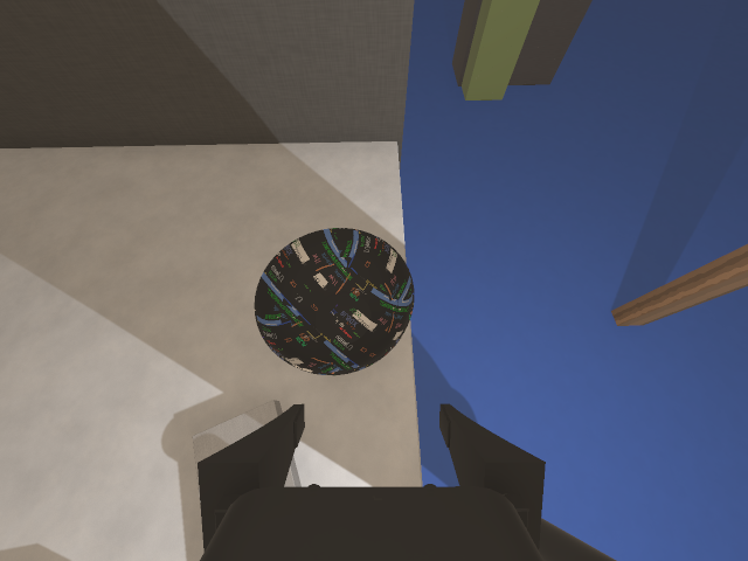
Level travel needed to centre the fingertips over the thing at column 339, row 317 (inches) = 5
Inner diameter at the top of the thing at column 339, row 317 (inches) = 7
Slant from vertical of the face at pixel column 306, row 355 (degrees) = 36
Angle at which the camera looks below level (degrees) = 63
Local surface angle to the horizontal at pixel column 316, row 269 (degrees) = 53
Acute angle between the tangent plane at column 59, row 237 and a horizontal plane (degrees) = 0
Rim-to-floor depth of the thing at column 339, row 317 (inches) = 3
